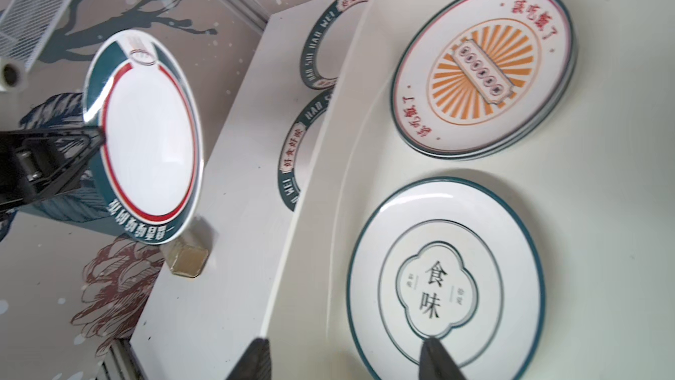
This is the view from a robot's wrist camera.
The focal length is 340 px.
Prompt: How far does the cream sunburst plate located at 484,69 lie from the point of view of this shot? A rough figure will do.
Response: ~13 in

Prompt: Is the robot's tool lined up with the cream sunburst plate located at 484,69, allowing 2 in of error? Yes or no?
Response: no

